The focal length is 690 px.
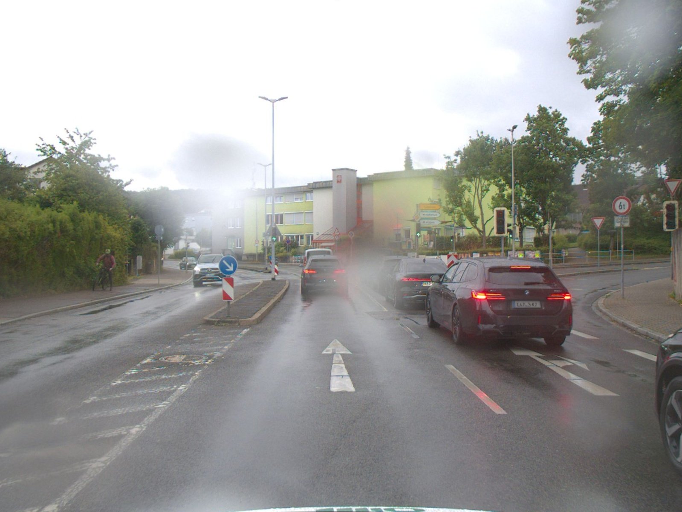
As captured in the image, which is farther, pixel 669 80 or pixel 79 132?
pixel 79 132

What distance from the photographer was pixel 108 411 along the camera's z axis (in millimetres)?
6659

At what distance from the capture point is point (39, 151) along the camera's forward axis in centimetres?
5568

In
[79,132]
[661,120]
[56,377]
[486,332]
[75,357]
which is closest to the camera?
[56,377]

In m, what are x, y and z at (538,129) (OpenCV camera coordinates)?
(19.17, -11.71, 67.01)

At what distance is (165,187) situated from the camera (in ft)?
240

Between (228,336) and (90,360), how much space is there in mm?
2951

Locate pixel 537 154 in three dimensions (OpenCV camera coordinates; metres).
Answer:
(19.30, -9.44, 67.60)

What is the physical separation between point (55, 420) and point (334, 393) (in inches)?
112

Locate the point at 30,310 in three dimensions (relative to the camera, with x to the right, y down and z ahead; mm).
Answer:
(-8646, 1447, 19113)

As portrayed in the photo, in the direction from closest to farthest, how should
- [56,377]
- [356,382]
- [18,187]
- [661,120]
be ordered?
[356,382] → [56,377] → [661,120] → [18,187]

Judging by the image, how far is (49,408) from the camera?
6926 millimetres

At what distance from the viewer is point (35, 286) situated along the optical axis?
2473 cm

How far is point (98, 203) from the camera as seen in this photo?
39.4 m

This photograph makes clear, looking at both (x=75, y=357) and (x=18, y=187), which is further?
(x=18, y=187)

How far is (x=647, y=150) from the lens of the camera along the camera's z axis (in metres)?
23.3

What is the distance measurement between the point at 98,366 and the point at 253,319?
5.95m

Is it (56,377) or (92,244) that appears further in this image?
(92,244)

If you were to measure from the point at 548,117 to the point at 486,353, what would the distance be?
61812 millimetres

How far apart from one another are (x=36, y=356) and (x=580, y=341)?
868 cm

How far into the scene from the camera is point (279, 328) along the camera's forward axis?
13964 mm

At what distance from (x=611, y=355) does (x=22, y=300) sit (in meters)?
18.8

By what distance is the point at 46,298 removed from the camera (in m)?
23.7
